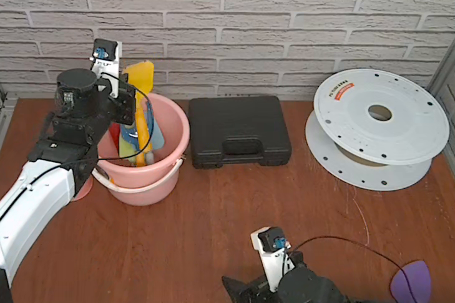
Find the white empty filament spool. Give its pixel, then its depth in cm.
(379, 130), 103.8 cm
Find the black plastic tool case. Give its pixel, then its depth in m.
(254, 129), 1.099 m
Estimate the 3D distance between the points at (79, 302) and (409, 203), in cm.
74.8
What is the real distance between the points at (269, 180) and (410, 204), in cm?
31.8
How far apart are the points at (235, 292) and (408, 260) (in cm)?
44.7
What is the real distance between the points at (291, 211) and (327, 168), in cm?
15.6
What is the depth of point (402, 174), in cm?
107.6
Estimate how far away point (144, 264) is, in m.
0.935
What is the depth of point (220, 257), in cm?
93.9
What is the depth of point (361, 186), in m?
1.049
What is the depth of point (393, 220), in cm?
99.9
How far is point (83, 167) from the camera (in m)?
0.623
